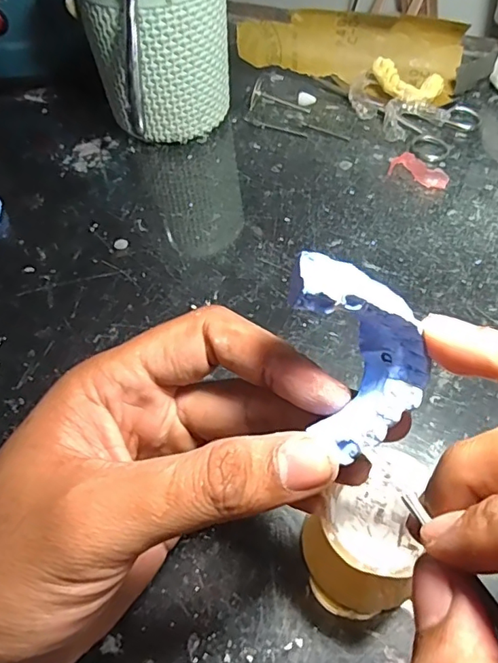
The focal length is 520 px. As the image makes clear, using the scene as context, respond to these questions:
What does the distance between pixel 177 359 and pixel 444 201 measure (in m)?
0.251

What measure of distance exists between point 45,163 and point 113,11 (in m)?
0.117

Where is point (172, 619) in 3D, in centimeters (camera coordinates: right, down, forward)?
(-2.9, 11.1, 20.4)

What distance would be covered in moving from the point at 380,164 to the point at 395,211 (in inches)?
1.91

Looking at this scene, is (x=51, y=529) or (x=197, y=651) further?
(x=197, y=651)

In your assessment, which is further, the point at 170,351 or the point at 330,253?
the point at 330,253

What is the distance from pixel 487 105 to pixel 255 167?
0.202 m

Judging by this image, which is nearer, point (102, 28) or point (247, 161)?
point (102, 28)

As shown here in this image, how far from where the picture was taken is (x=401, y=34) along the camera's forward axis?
404 millimetres

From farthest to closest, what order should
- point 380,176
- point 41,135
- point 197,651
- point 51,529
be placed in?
point 41,135, point 380,176, point 197,651, point 51,529

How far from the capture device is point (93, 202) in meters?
0.353

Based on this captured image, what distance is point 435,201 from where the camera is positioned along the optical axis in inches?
13.29

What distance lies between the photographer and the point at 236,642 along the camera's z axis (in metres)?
0.198

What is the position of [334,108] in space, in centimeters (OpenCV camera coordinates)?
(6.8, -17.8, 40.4)

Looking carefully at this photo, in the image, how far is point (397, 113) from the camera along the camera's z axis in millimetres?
382

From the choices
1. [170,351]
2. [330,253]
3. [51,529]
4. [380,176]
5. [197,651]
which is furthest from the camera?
[380,176]

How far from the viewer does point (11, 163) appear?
1.318ft

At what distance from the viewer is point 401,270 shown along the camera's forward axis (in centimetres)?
30.5

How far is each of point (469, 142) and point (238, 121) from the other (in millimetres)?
176

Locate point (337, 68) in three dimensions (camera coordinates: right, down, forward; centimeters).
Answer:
(7.4, -21.9, 42.3)

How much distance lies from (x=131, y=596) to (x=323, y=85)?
39.4 centimetres

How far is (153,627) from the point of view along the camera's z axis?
0.203m

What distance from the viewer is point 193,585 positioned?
21.0 centimetres
